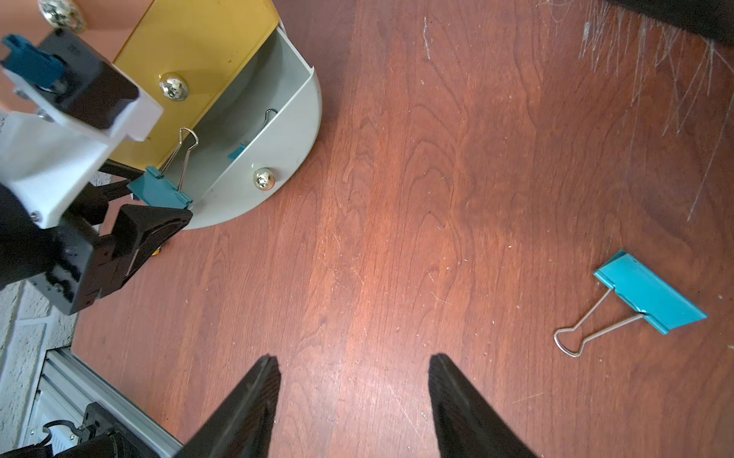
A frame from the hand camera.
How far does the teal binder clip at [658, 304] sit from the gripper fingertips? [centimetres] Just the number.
22.9
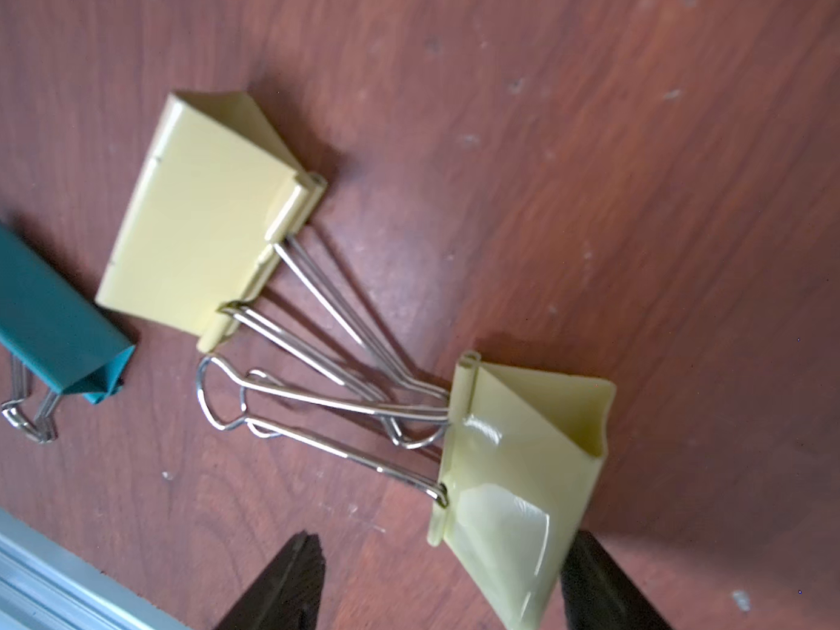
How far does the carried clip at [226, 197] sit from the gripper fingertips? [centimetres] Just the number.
8.7
